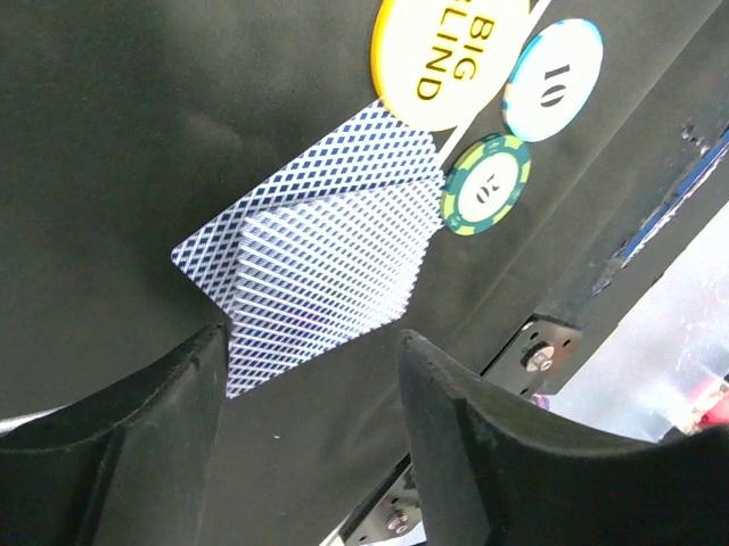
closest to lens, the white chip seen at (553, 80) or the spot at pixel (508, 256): The white chip seen at (553, 80)
